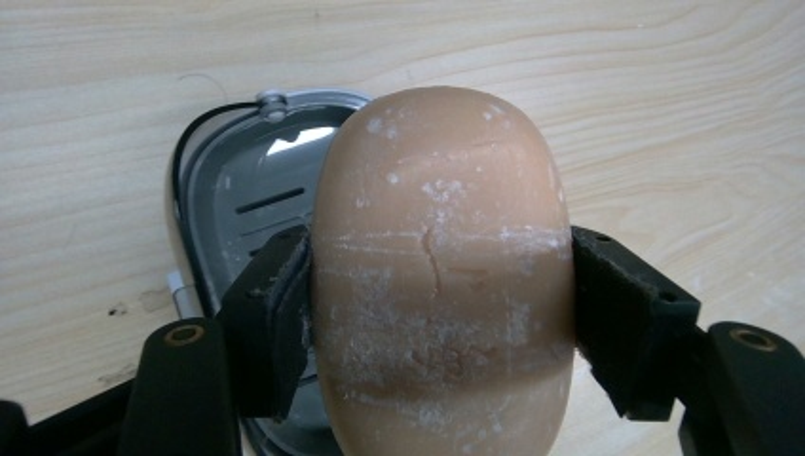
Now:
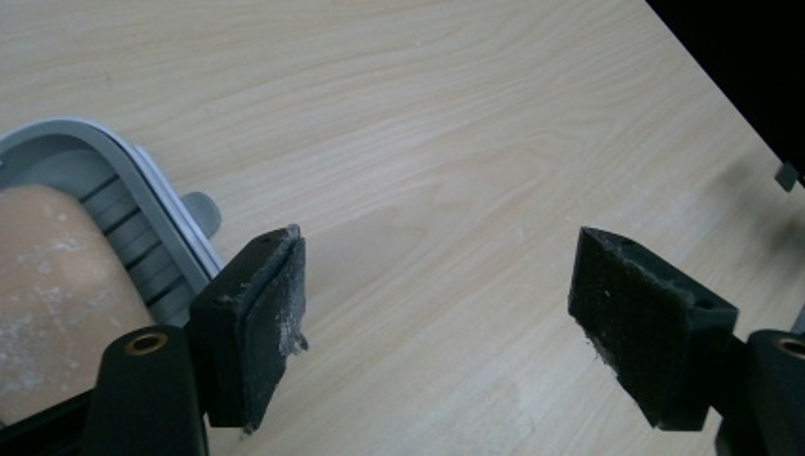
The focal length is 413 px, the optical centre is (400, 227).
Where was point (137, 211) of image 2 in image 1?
hidden
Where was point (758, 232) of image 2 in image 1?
out of view
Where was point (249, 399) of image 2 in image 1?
on the gripper
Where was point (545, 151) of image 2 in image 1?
[747, 188]
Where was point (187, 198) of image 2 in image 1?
hidden
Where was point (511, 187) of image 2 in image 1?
[700, 226]
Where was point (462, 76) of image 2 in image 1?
[679, 77]
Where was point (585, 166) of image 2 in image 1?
[786, 215]
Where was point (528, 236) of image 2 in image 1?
[704, 287]
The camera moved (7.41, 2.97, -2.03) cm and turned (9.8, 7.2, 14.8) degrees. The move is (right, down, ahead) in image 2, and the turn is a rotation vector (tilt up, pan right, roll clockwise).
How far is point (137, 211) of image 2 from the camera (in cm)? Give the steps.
Match in image 1: hidden, so can't triangulate
Depth by eye: about 15.8 cm
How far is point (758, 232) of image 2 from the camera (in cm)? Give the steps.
Match in image 1: out of view, so can't triangulate
Depth by eye: about 39.7 cm
